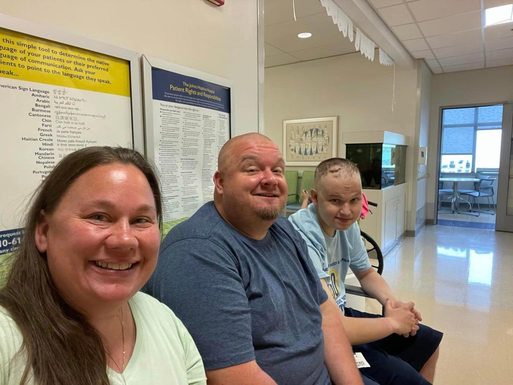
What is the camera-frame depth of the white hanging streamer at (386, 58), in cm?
491.4
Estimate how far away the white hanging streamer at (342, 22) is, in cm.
337.9
